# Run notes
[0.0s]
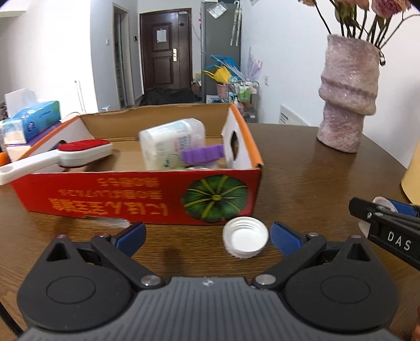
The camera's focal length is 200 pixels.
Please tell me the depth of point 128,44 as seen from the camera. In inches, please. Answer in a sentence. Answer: The depth is 115.7 in.
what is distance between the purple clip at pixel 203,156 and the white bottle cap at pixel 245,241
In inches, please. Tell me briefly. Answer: 4.5 in or so.
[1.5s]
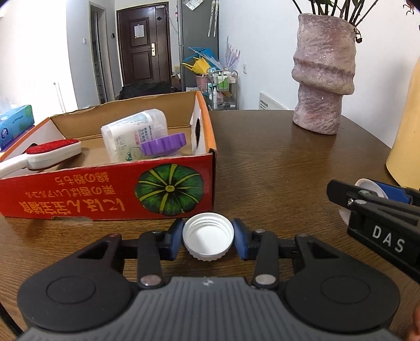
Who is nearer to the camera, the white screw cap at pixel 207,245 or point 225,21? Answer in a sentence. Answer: It's the white screw cap at pixel 207,245.
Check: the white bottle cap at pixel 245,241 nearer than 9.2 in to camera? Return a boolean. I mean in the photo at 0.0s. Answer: True
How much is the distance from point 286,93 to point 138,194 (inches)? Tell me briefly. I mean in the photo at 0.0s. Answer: ~51.3 in
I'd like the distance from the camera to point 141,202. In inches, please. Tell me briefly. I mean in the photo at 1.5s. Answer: 6.6 in, roughly.
